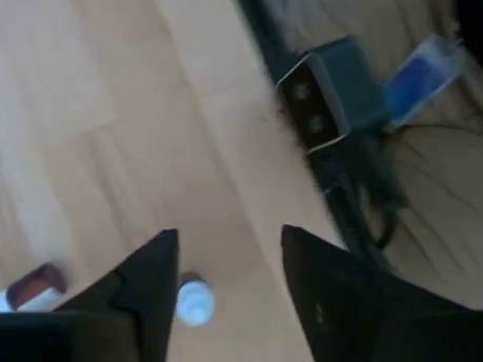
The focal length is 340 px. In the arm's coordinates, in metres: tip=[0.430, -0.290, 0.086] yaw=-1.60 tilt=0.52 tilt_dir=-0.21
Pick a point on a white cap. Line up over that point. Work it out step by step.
White cap: at (195, 295)
Spot straight below the gripper: (200, 234)
Offset right in the image ~ -0.006 m
Offset up in the image ~ -0.026 m
Image right, in the arm's axes = (cos(yaw), sin(yaw)) = (cos(-1.60), sin(-1.60)) = (-0.029, -1.000)
Image up, in the arm's axes = (-sin(yaw), cos(yaw)) = (1.000, -0.029)
Move = offset right * image right + offset up * image up = -0.006 * (-0.029, -1.000) + (-0.026) * (1.000, -0.029) = (-0.026, 0.007) m
New position = tip + move = (0.430, -0.290) + (-0.026, 0.007) = (0.404, -0.283) m
Length of the move = sqrt((-0.026)**2 + 0.007**2) = 0.027 m
Already lined up (within 0.02 m)? 0.027 >= 0.02, so no
